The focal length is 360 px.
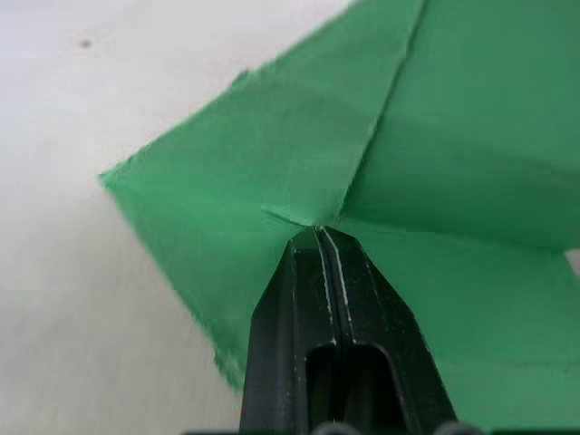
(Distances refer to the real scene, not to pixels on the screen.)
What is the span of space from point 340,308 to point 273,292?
1.4cm

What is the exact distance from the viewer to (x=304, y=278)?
67 millimetres

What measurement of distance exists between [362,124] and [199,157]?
4.9 centimetres

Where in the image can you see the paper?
[426,137]

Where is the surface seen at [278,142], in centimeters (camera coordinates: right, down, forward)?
(-0.3, -2.2, 10.5)

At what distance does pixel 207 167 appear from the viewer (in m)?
0.11

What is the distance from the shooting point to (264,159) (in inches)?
4.16

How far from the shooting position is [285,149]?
0.344 ft

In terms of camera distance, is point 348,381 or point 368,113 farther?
point 368,113

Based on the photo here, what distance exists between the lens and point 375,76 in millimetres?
93

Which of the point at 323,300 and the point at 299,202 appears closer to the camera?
the point at 323,300

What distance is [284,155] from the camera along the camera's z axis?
105mm

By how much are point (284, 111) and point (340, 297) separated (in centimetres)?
6.2

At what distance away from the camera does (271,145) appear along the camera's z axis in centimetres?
10.5

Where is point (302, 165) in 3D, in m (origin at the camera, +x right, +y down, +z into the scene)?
(0.003, -0.015, 0.104)

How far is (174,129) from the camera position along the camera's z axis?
0.12 m
